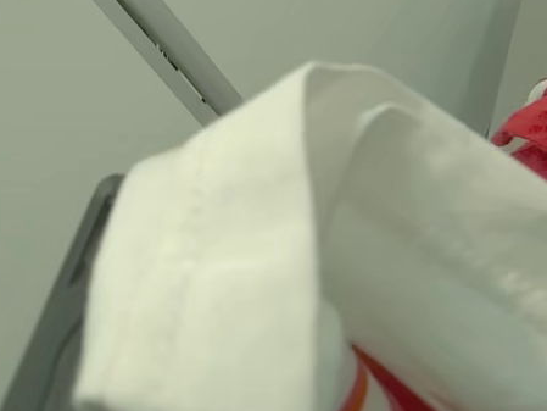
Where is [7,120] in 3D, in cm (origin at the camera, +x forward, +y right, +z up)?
(55.5, -26.3, 8.6)

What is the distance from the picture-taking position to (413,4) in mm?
1131

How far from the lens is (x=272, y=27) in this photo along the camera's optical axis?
864 millimetres

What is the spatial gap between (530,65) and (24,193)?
62.2 centimetres

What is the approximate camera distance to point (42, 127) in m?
0.585

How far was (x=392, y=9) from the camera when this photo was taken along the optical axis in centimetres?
108.4

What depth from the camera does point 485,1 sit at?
4.369 feet

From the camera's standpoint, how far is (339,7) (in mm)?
980

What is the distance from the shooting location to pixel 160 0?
28.59 inches

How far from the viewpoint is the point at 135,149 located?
2.195 ft

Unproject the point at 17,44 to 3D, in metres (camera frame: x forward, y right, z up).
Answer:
(0.574, -0.263, 0.170)

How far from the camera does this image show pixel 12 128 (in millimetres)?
559

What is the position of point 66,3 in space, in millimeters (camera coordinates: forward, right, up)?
(627, -228, 230)
